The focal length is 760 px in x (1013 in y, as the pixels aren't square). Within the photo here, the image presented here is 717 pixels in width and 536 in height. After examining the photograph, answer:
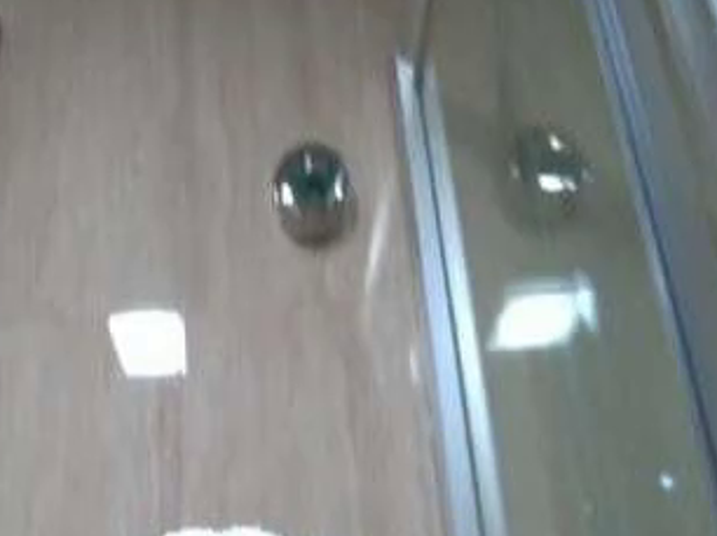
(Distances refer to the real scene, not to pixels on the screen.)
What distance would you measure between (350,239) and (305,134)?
0.125 metres

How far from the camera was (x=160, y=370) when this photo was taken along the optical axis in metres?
0.779

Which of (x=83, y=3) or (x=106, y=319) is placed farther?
(x=83, y=3)

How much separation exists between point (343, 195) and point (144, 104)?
0.268 meters

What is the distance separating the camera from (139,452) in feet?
2.417

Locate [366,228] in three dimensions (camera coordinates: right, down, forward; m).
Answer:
(0.007, -0.032, 0.871)

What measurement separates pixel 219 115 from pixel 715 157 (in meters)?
0.655

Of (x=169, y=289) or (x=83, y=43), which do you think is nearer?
(x=169, y=289)

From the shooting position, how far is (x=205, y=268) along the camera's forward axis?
83.7 cm

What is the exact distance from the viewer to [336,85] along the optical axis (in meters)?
0.964

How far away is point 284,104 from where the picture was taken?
948 mm

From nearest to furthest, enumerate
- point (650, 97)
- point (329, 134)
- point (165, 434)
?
point (650, 97)
point (165, 434)
point (329, 134)

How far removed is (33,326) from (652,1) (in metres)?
0.632

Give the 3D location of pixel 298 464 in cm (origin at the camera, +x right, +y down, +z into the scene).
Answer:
(-5.8, 14.4, 74.4)

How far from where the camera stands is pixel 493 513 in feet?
2.295

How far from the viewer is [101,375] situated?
77.2cm

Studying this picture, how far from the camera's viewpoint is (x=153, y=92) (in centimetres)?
94.8

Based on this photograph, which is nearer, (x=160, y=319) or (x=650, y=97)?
(x=650, y=97)

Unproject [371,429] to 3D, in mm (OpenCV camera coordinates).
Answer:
(12, 120, 766)

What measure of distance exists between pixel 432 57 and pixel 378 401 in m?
0.302

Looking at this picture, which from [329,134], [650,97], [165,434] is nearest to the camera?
[650,97]

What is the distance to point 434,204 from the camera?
2.791ft

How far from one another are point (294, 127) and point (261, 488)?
0.347m
